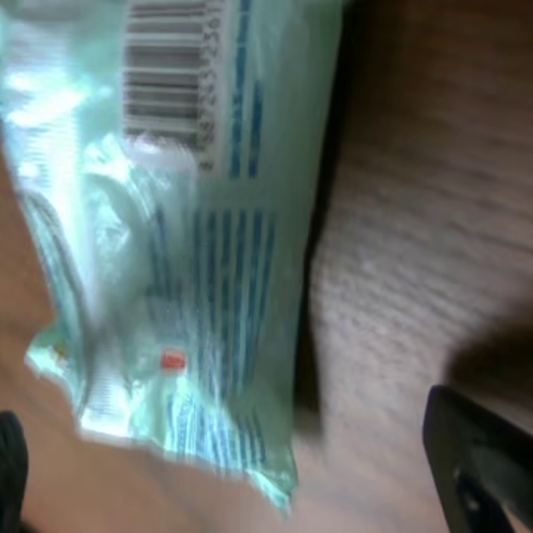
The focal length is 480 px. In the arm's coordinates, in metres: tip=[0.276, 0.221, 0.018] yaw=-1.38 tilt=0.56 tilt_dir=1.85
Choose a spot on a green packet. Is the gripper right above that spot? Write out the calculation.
Green packet: at (159, 95)
Going straight down, the gripper lands at: (221, 424)
Offset right in the picture ≈ -0.007 m
Offset up in the picture ≈ 0.064 m
Picture right, in the arm's axes = (cos(yaw), sin(yaw)) = (cos(-1.38), sin(-1.38)) = (0.190, -0.982)
Picture up, in the arm's axes = (-sin(yaw), cos(yaw)) = (0.982, 0.190)
Move = offset right × picture right + offset up × picture up = -0.007 × (0.190, -0.982) + 0.064 × (0.982, 0.190) = (0.062, 0.019) m
Target = tip + move = (0.276, 0.221) + (0.062, 0.019) = (0.338, 0.240) m
Distance to move = √(0.062² + 0.019²) = 0.065 m
Lined up (within 0.02 m)? 0.065 ≥ 0.02, so no
